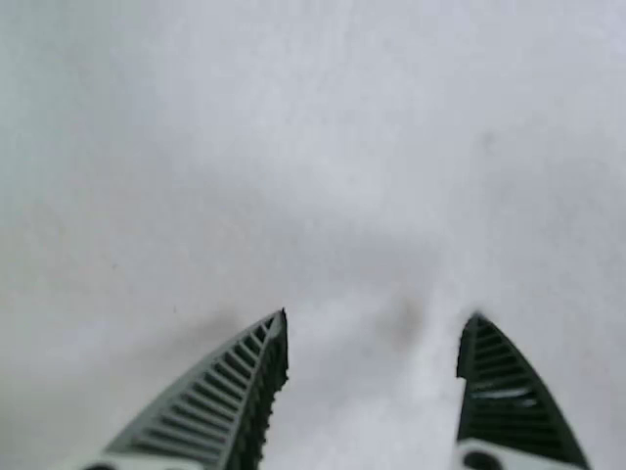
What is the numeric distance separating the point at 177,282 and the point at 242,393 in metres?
0.06

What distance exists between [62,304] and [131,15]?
0.09m

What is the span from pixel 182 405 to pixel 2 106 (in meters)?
0.11

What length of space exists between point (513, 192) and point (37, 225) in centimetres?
15.1

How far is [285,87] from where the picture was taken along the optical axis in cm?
14.2

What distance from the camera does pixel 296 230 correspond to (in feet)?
0.46

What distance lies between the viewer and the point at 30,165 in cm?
13.7

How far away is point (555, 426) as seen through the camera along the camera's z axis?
0.08 metres

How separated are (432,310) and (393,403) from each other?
1.25 inches

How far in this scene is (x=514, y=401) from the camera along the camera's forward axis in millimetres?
87

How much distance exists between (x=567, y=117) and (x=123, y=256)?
0.493 feet

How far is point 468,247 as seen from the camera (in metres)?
0.14

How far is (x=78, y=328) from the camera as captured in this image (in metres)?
0.14

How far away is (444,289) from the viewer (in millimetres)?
143

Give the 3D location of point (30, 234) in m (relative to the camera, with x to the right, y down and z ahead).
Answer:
(-0.087, -0.001, 0.136)

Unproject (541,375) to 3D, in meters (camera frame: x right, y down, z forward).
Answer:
(0.074, 0.045, 0.144)

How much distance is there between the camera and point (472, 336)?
110mm

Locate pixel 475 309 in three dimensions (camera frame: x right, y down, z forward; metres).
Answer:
(0.052, 0.024, 0.143)
